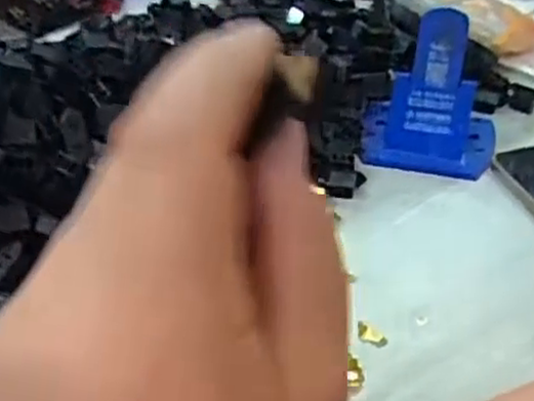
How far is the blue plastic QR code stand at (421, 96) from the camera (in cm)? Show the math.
Edge pixels: (443, 6), (443, 177)
Actual span ~ 12.3 cm
Span in the image = 177 - 6 = 171 px
Focal length ~ 750 px
Depth = focal length * actual span / span in the image = 750 * 12.3 / 171 = 53.9 cm
